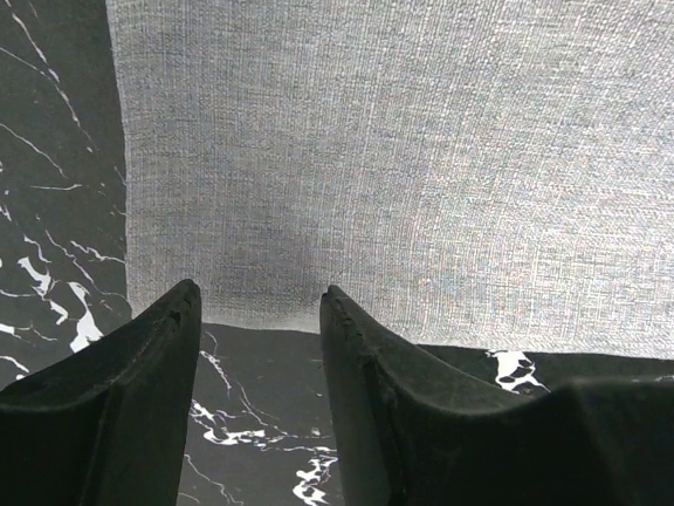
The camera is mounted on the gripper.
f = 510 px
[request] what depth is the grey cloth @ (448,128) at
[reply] Maybe 14.4 centimetres.
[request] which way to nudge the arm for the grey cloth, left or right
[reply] Right, no doubt.
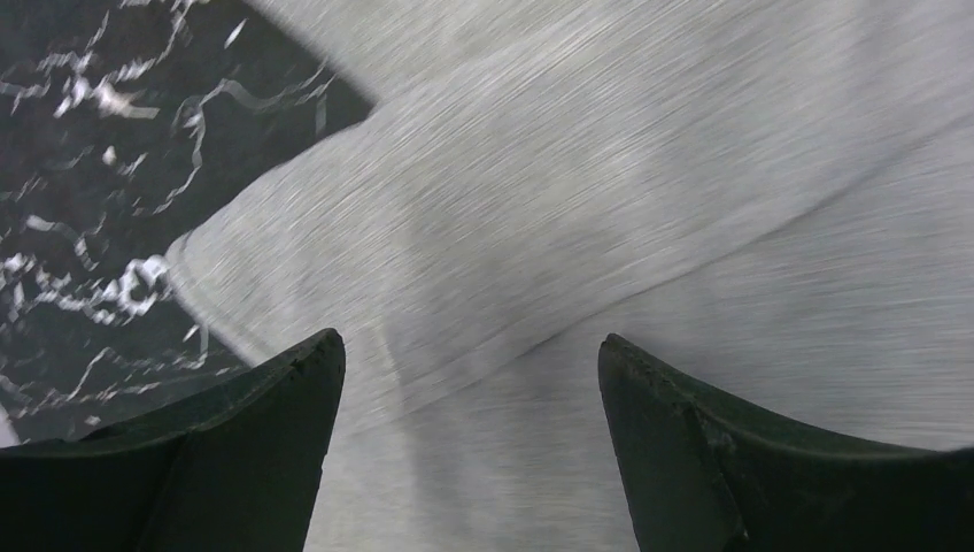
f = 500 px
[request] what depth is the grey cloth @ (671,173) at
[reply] Maybe 15.2 centimetres.
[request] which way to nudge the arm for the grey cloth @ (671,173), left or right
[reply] Right, no doubt.
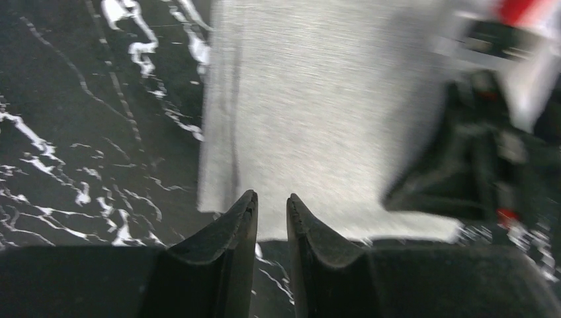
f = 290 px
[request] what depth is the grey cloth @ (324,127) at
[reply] Maybe 23.6 centimetres.
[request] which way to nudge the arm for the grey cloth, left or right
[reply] Right, no doubt.
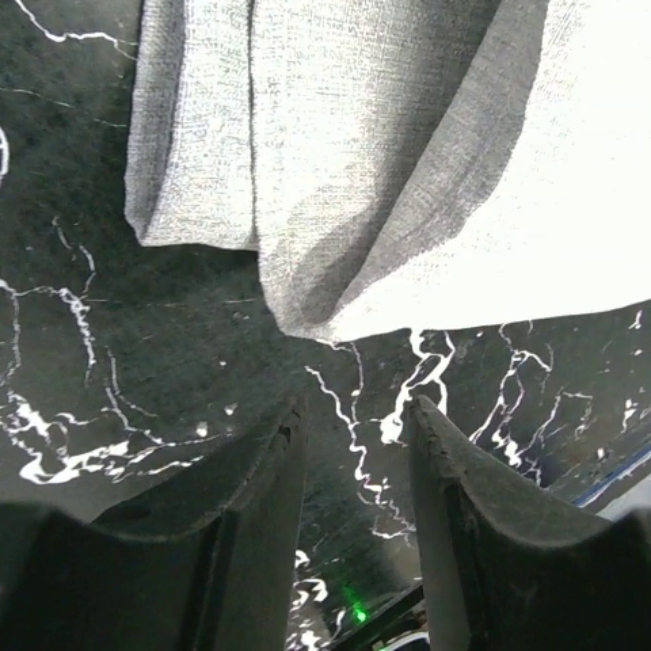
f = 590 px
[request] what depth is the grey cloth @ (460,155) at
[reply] Maybe 16.1 centimetres.
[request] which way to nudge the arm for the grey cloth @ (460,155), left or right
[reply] Right, no doubt.
